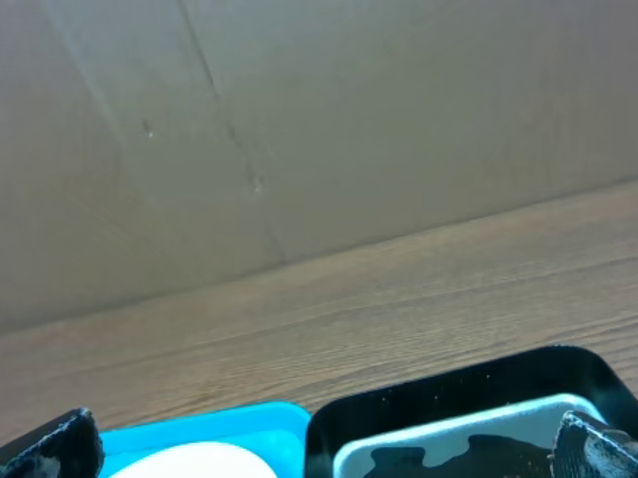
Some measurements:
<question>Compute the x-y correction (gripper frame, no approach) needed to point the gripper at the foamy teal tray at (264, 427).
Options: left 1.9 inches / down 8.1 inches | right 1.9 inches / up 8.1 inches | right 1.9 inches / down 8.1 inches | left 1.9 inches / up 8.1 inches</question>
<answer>left 1.9 inches / down 8.1 inches</answer>
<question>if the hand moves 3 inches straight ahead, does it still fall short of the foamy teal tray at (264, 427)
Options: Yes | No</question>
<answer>Yes</answer>
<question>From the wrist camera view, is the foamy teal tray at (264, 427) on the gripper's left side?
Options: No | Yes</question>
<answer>Yes</answer>
